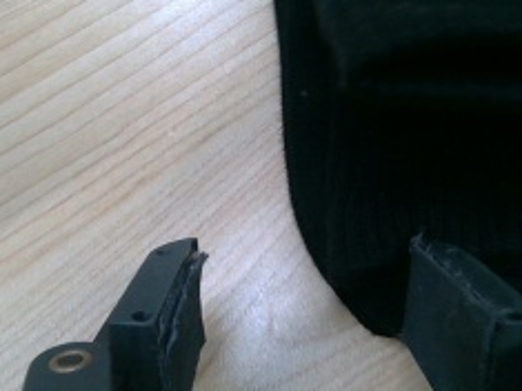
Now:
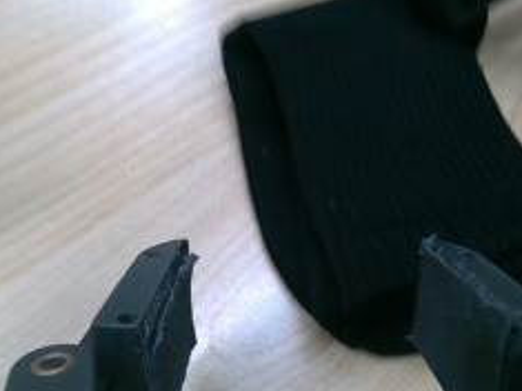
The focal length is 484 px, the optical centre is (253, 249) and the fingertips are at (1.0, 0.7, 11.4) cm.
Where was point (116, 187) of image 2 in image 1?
[156, 150]
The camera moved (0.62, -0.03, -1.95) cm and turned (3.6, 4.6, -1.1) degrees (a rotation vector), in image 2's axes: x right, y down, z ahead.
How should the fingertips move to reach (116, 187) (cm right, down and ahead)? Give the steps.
Same point in image 1: (156, 150)
Lens distortion: small
Corrected for the turn = (156, 150) rotated by (-3.6, -4.6, 1.1) degrees = (118, 178)
Parallax in y = 178 - 187 = -9 px, too small to triangulate
Depth by eye ~ 15.9 cm
Right of the camera = (x - centre x) * depth / focal length = (116 - 253) * 15.9 / 484 = -4.5 cm
Down from the camera = (y - centre y) * depth / focal length = (187 - 249) * 15.9 / 484 = -2.0 cm
From the fingertips = (right, down, depth) - fingertips = (-4.5, -2.0, 15.9) - (1.0, 0.7, 11.4) = (-5.5, -2.7, 4.5) cm
Between the fingers? no
